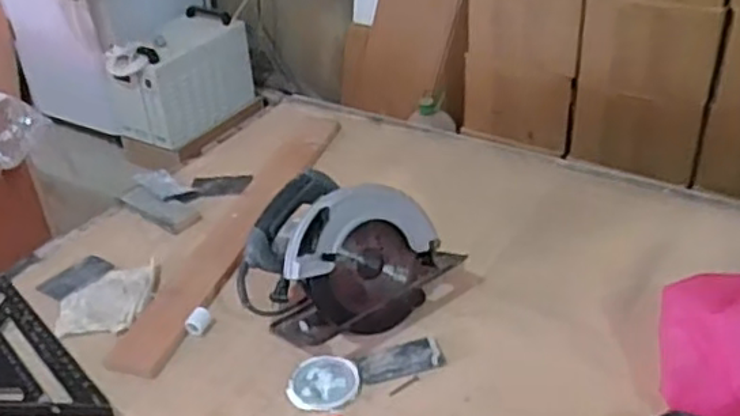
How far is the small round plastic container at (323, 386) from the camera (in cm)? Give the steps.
Opposite edges: (287, 384), (360, 384)
Real size ≈ 10.0 cm
Size in the image = 360 - 287 = 73 px
Focal length ≈ 780 px
Distance from the camera = focal length * real size / size in the image = 780 * 10.0 / 73 = 106.8 cm
